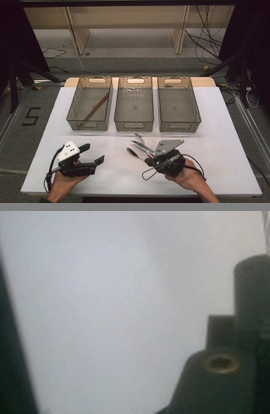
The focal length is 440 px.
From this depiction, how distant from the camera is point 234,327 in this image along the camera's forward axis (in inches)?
3.13

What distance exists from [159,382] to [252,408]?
0.118 m

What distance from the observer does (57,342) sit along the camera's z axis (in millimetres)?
195

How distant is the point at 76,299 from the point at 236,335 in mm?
130

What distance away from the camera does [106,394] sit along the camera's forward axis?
0.181 meters

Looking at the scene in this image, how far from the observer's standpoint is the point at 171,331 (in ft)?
0.605

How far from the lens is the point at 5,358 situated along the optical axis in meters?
0.266

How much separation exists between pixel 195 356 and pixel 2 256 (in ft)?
0.534

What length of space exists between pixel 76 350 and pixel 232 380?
130 millimetres

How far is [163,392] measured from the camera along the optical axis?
0.577ft

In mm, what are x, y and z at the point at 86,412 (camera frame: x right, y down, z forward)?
(-17, 37, 180)

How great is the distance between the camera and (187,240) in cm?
19.9

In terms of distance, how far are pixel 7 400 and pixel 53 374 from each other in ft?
0.224

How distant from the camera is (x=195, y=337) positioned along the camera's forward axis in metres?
0.180

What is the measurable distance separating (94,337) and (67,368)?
1.5cm

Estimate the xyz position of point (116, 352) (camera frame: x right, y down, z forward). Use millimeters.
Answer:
(-6, 16, 187)

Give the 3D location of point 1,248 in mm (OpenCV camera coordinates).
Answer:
(-60, -30, 221)

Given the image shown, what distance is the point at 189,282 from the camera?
19.1 centimetres

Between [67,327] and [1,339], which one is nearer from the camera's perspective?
[67,327]
